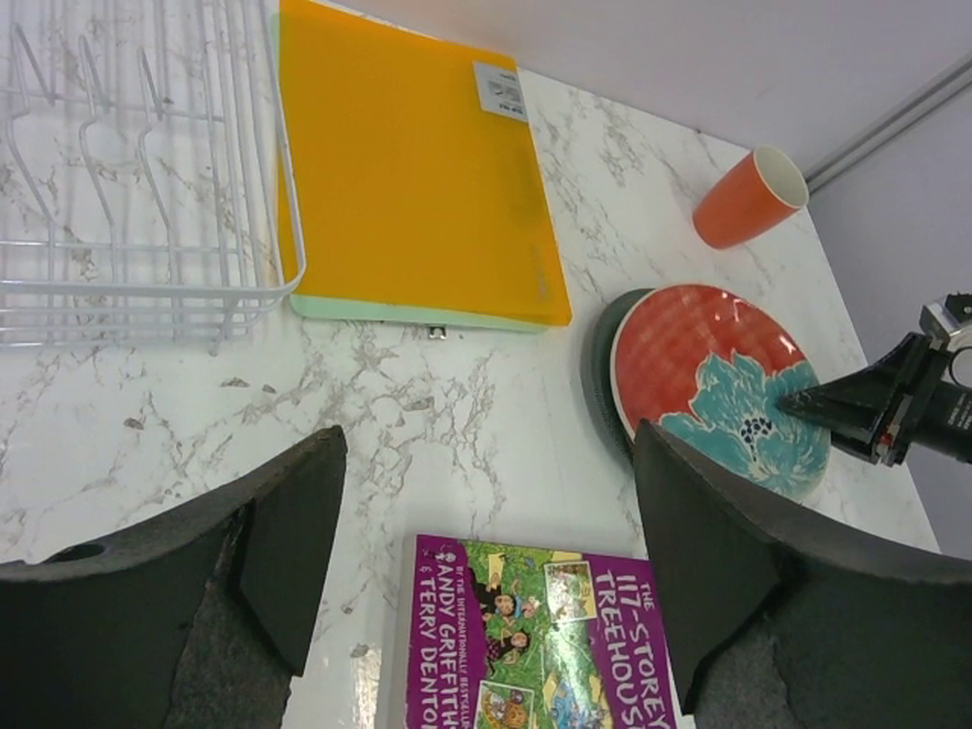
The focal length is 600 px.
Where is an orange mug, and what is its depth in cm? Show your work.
Position in the image: (764, 189)
Opposite edges: (725, 174), (771, 227)
Size in the image = √((771 - 725)² + (227 - 174)²) = 70 px
Real size ≈ 7.6 cm
Depth = focal length · real size / size in the image = 600 · 7.6 / 70 = 65.1 cm
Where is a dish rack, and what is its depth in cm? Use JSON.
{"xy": [146, 155], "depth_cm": 41.3}
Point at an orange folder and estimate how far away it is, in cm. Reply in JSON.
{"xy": [427, 216], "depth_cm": 48.9}
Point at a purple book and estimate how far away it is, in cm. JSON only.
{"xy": [532, 638], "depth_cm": 38.3}
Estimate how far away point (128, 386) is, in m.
0.351
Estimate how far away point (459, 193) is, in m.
0.514
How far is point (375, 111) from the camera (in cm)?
51.3
